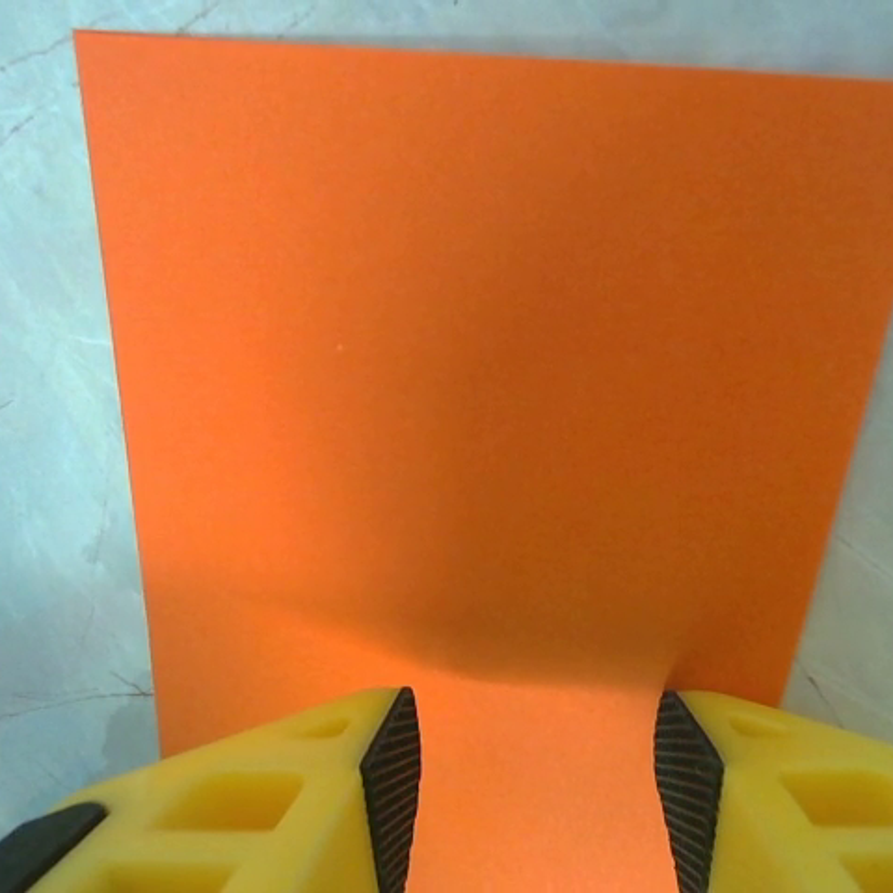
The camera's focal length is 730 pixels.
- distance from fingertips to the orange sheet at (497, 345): 1.9 in.
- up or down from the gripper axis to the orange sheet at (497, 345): Up.
